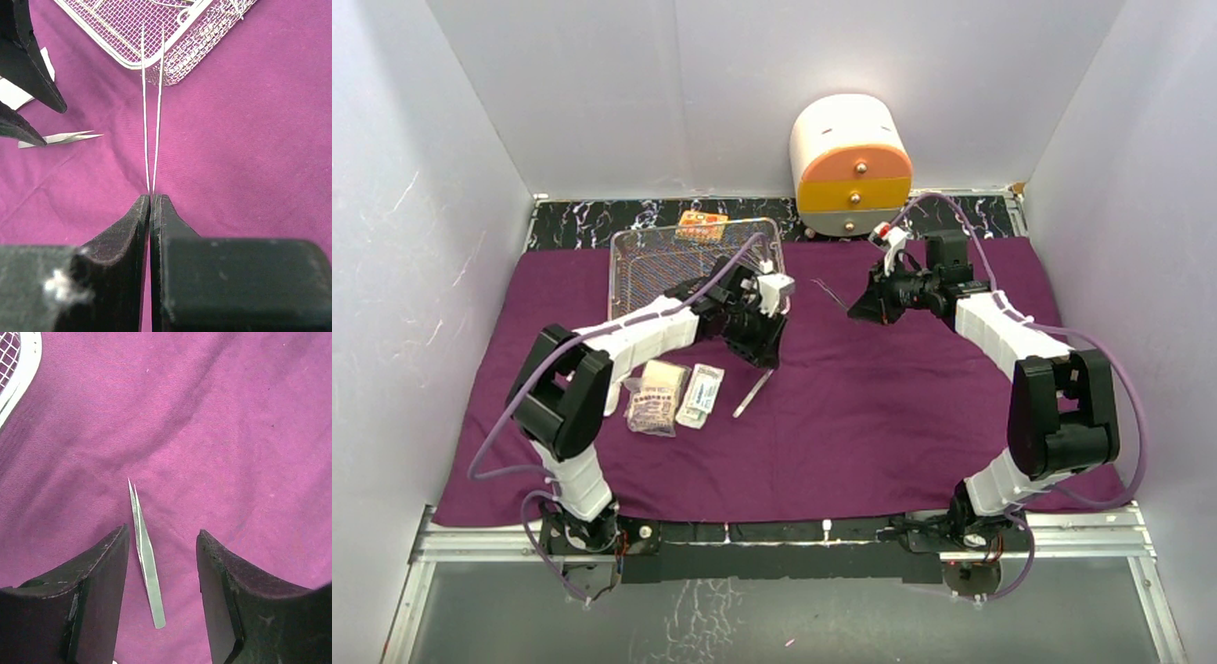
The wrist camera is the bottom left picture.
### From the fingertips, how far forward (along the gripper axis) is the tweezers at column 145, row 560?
14 mm more.

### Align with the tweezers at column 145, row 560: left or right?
Left, judging by the image.

